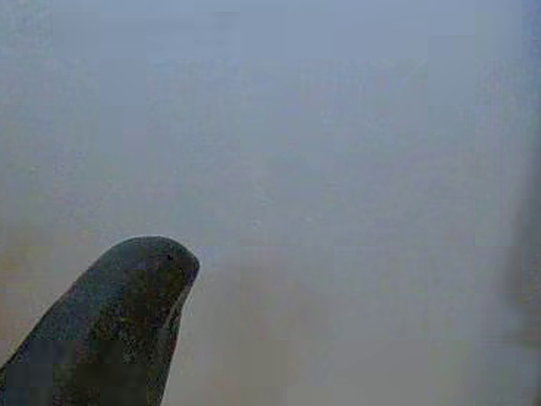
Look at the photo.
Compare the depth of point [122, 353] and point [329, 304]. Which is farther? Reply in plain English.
When point [122, 353] and point [329, 304] are compared by camera distance, the farther is point [329, 304].
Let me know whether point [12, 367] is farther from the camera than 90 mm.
No
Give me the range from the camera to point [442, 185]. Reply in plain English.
The distance between the lens and point [442, 185] is 576 mm.
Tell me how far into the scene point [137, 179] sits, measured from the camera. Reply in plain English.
Point [137, 179] appears at a camera distance of 608 mm.
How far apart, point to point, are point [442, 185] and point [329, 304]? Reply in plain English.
In the real scene, point [442, 185] and point [329, 304] are separated by 192 mm, point to point.
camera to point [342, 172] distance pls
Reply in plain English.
Along the camera's viewing axis, point [342, 172] is 580 mm out.
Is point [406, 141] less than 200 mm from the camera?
No
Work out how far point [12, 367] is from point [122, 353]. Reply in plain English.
The 3D distance between point [12, 367] and point [122, 353] comes to 12 mm.
